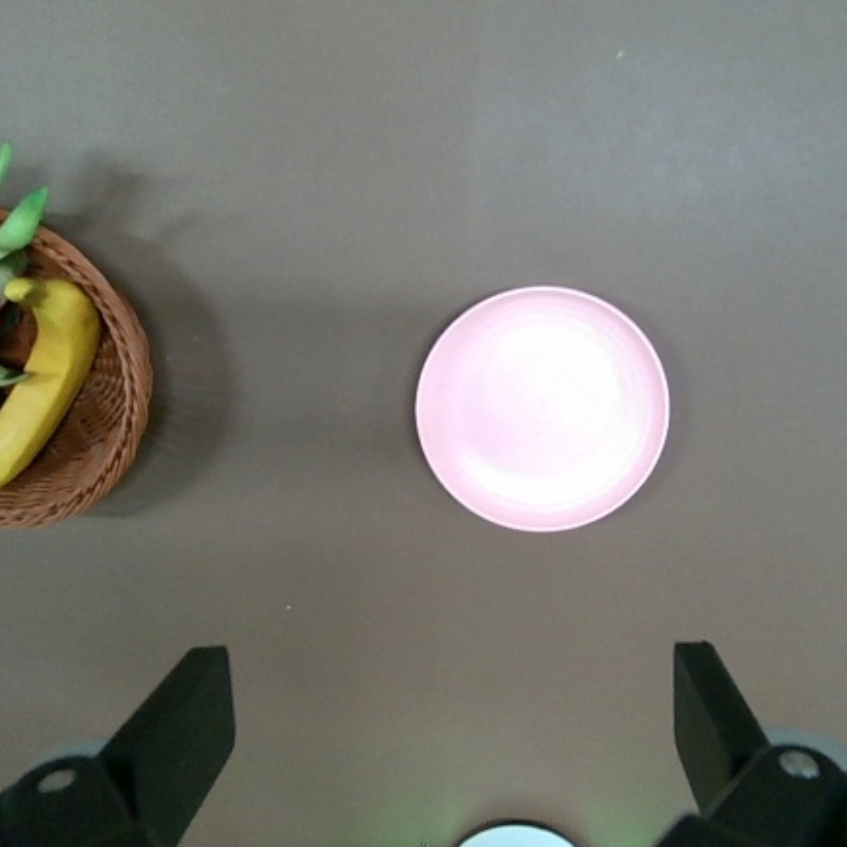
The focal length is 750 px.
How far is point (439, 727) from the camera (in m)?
0.675
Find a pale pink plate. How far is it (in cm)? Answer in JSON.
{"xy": [543, 407], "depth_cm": 59.5}
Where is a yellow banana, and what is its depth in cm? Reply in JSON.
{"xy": [37, 388], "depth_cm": 56.5}
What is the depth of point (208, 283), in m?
0.596
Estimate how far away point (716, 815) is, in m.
0.090
